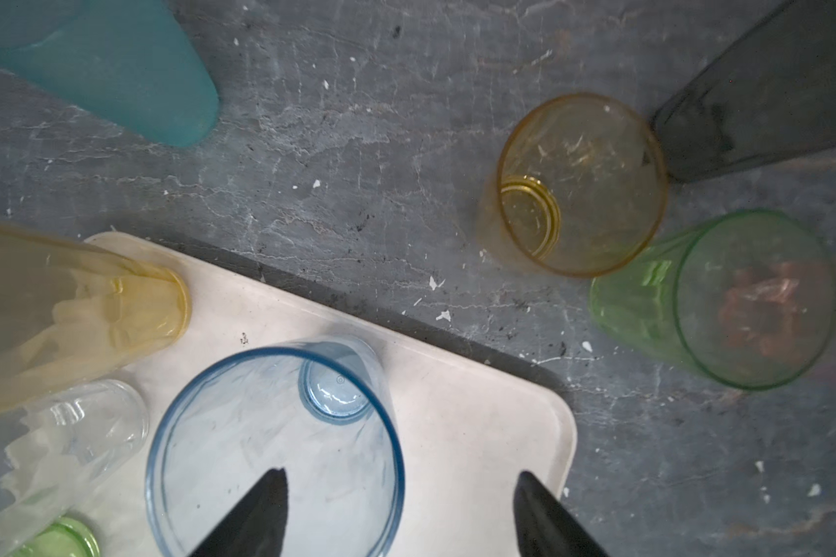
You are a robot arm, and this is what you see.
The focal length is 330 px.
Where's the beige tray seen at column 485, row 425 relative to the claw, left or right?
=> right
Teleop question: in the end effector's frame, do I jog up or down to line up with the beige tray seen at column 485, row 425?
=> down
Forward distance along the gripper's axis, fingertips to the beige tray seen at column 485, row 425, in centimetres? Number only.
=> 11.9
